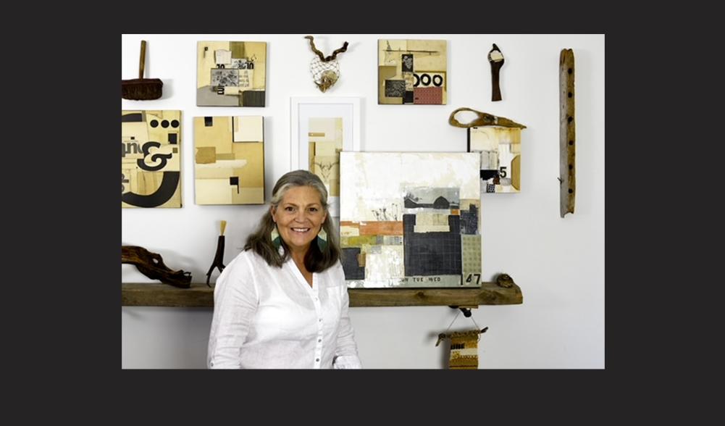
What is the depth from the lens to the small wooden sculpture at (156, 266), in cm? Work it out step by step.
Opposite edges: (121, 247), (190, 286)
Real size parallel to the image plane ≈ 38.1 cm
Size in the image = √((190 − 121)² + (286 − 247)²) = 79 px
Focal length ≈ 540 px
Distance = focal length × real size ÷ size in the image = 540 × 38.1 ÷ 79 = 260.4 cm
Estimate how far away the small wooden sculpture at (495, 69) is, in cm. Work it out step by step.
Opposite edges: (494, 43), (500, 101)
Real size parallel to the image plane ≈ 29.3 cm
Size in the image = √((500 − 494)² + (101 − 43)²) = 58 px
Distance = focal length × real size ÷ size in the image = 540 × 29.3 ÷ 58 = 272.8 cm
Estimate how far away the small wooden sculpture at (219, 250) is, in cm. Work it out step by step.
Opposite edges: (226, 221), (209, 286)
Real size parallel to the image plane ≈ 32.7 cm
Size in the image = √((226 − 209)² + (286 − 221)²) = 67 px
Distance = focal length × real size ÷ size in the image = 540 × 32.7 ÷ 67 = 263.6 cm
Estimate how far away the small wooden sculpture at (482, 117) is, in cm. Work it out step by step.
Opposite edges: (449, 124), (525, 126)
Real size parallel to the image plane ≈ 38.5 cm
Size in the image = √((525 − 449)² + (126 − 124)²) = 76 px
Distance = focal length × real size ÷ size in the image = 540 × 38.5 ÷ 76 = 273.6 cm
